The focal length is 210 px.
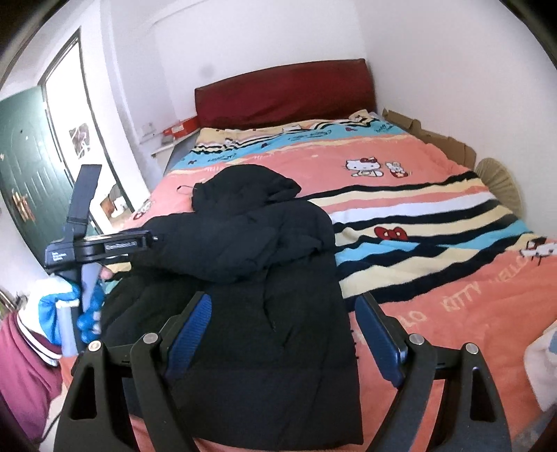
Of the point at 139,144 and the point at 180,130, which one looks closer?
the point at 139,144

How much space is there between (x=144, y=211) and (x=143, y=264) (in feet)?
1.861

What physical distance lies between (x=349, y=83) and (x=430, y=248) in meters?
1.582

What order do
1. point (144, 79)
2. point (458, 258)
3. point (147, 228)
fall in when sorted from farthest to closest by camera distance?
1. point (144, 79)
2. point (147, 228)
3. point (458, 258)

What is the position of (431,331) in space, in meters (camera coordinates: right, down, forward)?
(0.205, 0.130, 0.224)

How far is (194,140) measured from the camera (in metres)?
1.572

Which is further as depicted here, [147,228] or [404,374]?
[147,228]

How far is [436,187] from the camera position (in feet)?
1.760

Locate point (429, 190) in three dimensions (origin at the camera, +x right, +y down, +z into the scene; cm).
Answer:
(44.8, -14.5, 53.6)

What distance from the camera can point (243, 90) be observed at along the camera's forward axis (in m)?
1.390

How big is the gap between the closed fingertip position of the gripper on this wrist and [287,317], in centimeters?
16.2

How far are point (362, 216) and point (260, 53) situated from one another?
1674mm

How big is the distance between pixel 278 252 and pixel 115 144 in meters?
1.529

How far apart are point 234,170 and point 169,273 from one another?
44.5 cm

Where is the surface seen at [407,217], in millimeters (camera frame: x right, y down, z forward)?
(311, -50, 473)

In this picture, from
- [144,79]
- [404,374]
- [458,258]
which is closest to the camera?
[404,374]

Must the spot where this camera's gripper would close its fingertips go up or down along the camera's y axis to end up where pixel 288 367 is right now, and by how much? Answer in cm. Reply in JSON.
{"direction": "down", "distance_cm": 10.3}

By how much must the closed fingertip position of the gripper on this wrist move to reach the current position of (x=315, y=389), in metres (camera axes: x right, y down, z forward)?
(0.030, 0.115, 0.044)

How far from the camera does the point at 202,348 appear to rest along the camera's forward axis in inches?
9.45

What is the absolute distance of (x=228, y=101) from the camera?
56.56 inches

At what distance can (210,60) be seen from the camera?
1.281 meters

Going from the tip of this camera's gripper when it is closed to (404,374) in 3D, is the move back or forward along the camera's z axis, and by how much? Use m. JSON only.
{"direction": "back", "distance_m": 0.075}

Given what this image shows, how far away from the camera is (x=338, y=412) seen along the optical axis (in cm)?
15.3

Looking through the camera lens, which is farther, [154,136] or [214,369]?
[154,136]

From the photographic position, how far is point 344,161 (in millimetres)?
834

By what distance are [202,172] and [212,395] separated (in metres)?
1.060

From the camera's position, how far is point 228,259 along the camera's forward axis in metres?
0.355
